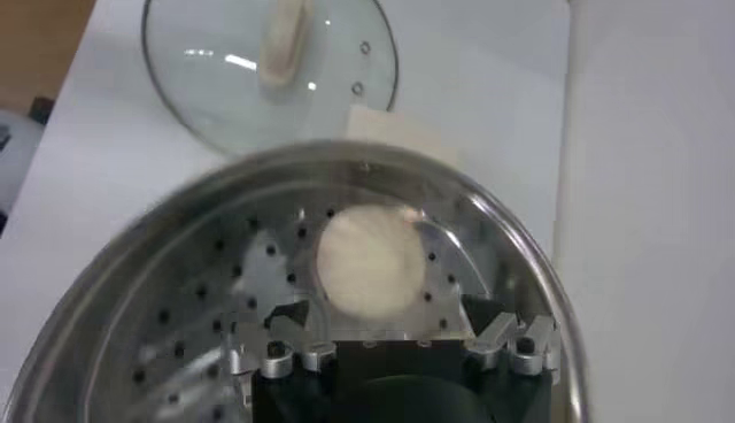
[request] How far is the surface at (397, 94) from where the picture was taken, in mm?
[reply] 474mm from the camera.
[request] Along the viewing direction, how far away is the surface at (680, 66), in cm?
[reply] Estimated at 42cm.
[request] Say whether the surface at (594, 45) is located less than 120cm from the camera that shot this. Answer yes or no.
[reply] yes
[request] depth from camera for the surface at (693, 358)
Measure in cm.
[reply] The surface at (693, 358) sits about 35cm away.
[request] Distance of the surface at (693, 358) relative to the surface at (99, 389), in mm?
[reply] They're about 473mm apart.
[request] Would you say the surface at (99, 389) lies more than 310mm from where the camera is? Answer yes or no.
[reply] no
